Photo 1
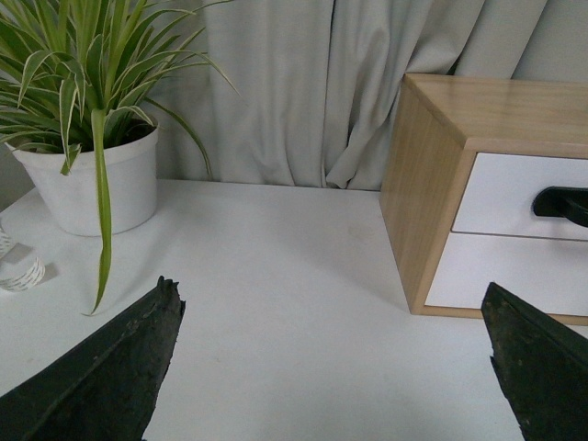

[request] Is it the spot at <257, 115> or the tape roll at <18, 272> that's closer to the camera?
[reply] The tape roll at <18, 272>.
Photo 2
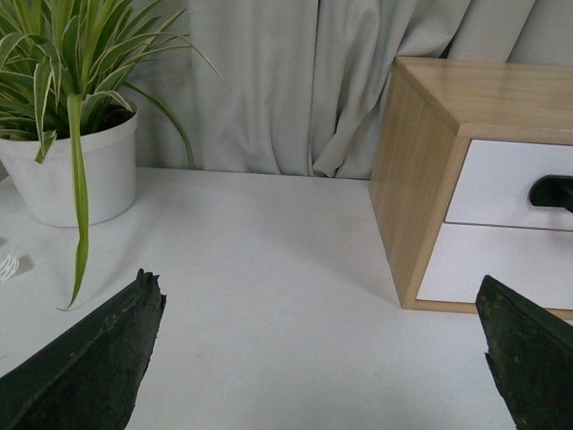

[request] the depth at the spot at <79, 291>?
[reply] 41.5 cm.
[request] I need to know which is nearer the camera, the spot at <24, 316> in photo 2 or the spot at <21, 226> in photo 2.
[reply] The spot at <24, 316> in photo 2.
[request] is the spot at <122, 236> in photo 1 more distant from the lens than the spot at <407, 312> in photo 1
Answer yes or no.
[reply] Yes.
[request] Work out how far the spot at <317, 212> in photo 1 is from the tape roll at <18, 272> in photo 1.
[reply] 41.7 cm.
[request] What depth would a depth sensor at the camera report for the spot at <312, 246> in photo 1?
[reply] 52.7 cm.
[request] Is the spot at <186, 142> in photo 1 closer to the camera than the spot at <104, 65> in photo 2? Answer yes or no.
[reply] No.
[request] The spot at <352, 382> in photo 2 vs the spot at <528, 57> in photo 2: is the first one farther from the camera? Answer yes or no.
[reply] No.
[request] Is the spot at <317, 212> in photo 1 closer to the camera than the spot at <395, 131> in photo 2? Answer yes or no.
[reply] No.
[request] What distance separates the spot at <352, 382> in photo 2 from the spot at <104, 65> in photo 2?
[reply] 41.5 cm.
